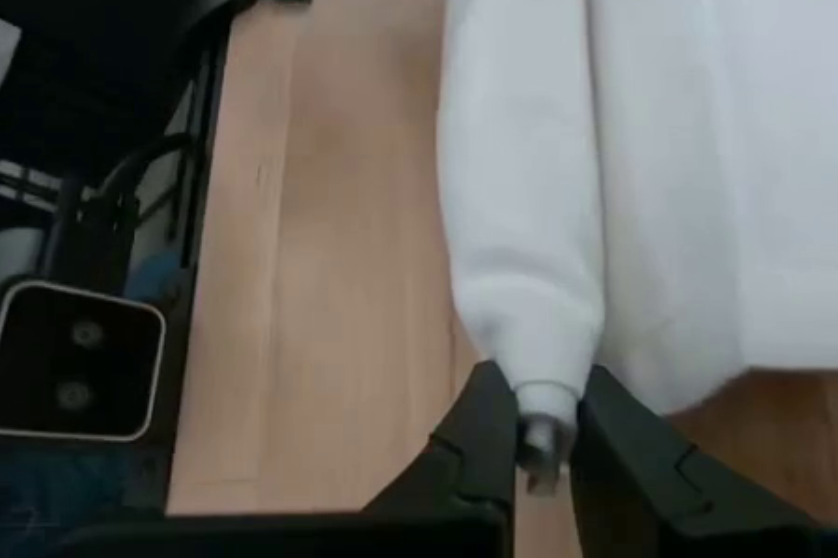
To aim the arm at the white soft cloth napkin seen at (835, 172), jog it 1.8 inches right and 1.5 inches up.
